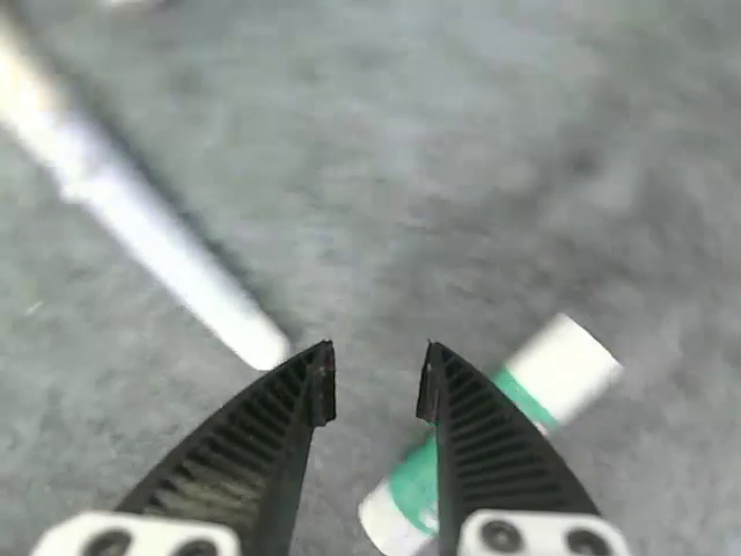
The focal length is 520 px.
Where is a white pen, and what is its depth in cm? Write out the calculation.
Location: (140, 221)
Endpoints: (98, 222), (148, 180)
Span in the image = sqrt((148 - 98)**2 + (222 - 180)**2) = 65 px
True span ~ 1.8 cm
Distance = focal length * true span / span in the image = 520 * 1.8 / 65 = 14.4 cm
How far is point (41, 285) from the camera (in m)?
0.146
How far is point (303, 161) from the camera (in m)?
0.138
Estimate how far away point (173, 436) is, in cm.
16.0
